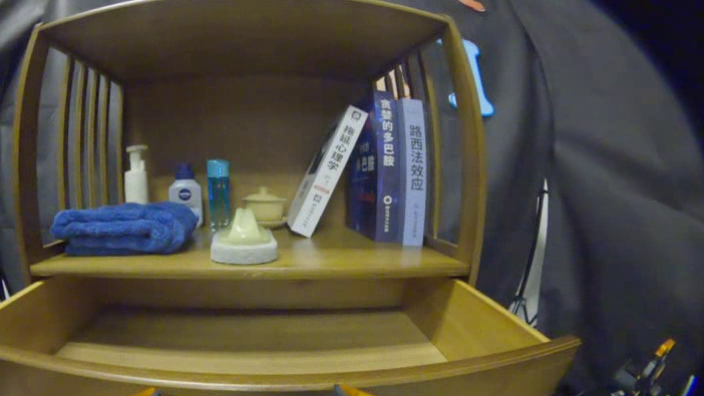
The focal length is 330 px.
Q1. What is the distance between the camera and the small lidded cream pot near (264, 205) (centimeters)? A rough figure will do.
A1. About 54 cm from the camera.

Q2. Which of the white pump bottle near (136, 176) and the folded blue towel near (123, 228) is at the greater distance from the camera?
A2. The white pump bottle is deeper.

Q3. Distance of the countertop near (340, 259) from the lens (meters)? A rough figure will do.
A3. The depth is 0.38 m.

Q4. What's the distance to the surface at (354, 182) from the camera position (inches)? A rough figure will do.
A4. I'd say 24 in.

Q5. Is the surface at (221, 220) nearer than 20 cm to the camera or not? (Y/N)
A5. N.

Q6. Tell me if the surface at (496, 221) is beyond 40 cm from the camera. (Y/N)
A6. Y.

